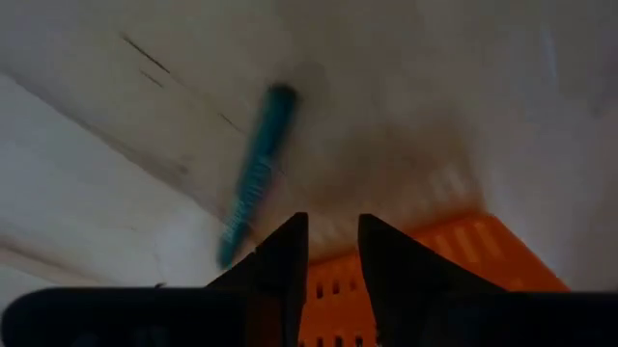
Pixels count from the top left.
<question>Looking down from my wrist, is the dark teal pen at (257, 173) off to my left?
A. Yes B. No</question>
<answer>A</answer>
